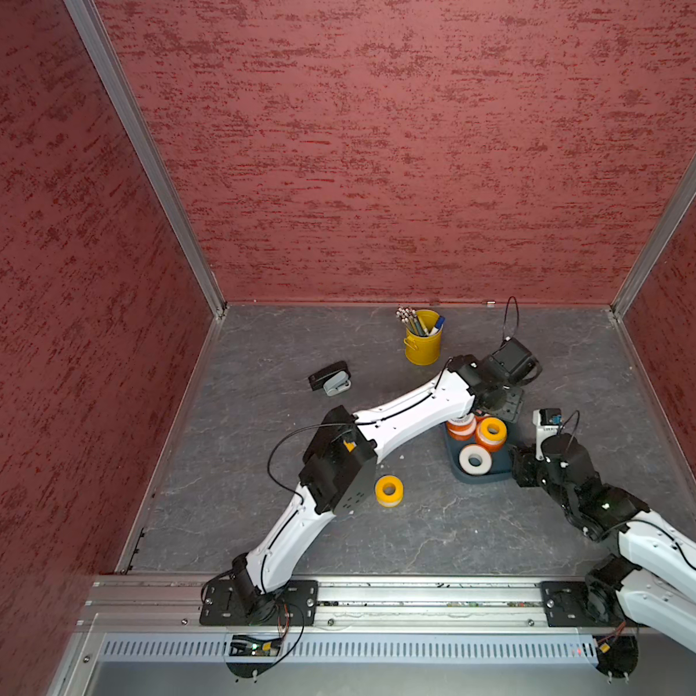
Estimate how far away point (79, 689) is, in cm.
68.3
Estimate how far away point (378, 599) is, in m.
0.768
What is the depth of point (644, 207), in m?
1.024
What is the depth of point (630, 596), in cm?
61.9
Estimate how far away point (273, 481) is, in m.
0.540
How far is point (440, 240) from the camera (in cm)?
109.7
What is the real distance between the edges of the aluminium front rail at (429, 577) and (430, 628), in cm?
8.0
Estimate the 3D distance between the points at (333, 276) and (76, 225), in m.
0.591
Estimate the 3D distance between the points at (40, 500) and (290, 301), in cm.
74.7
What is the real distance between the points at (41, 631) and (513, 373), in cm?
86.0
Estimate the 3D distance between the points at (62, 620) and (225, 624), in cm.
26.5
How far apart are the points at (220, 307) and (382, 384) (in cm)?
57.0
